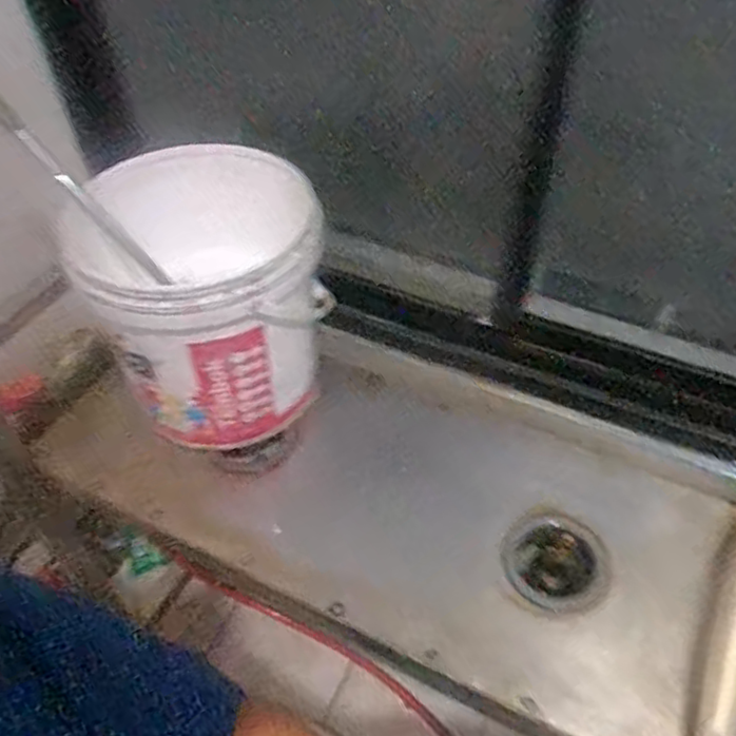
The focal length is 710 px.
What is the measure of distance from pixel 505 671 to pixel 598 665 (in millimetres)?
102

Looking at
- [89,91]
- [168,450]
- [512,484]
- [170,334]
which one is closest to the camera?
[170,334]

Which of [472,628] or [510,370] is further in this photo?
[510,370]

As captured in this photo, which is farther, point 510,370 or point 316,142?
point 510,370

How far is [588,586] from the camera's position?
845 mm

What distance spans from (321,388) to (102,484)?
1.095ft

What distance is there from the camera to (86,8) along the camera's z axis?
2.138 feet

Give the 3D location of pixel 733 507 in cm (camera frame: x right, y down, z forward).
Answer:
(47.5, 18.2, 92.0)

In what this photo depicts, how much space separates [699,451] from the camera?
961 millimetres

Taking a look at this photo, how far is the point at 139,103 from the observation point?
2.981 feet

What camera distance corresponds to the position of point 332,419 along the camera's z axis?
1.027 meters

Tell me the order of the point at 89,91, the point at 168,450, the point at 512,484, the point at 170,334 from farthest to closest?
the point at 512,484, the point at 168,450, the point at 89,91, the point at 170,334

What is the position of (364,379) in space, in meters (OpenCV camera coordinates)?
(-0.005, 0.016, 1.030)

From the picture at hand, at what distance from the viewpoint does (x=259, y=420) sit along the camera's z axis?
3.098 ft

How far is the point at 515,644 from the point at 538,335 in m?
0.431

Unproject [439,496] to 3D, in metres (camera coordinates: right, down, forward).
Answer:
(0.109, 0.196, 1.086)

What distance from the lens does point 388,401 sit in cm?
104.9

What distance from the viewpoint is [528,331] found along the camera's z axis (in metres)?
1.033

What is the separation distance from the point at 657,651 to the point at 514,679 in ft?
0.548

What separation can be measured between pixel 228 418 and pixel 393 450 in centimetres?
26.9

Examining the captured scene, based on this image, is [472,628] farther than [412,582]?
No

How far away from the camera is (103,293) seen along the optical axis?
0.737 meters

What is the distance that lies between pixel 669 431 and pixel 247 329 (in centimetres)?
59.9
